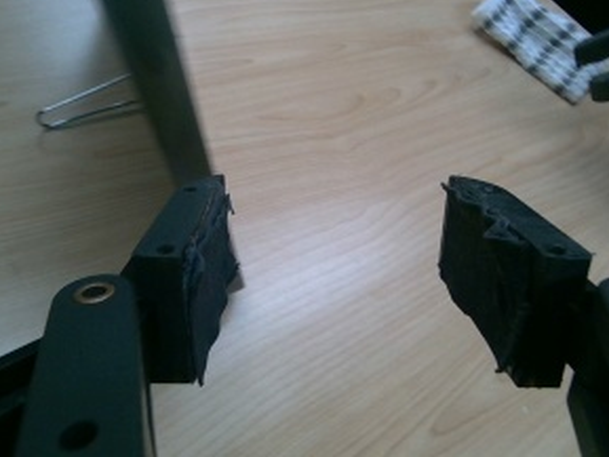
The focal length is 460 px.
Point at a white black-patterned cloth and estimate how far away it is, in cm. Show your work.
Location: (538, 32)
Opposite edges: (521, 63), (559, 12)
Size in pixels = √((559 - 521)² + (63 - 12)²) = 64 px
Actual size ≈ 6.8 cm
Distance from the camera = focal length · actual size / size in pixels = 460 · 6.8 / 64 = 48.9 cm
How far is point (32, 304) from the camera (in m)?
0.217
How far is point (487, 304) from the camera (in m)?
0.085
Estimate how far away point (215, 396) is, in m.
0.218
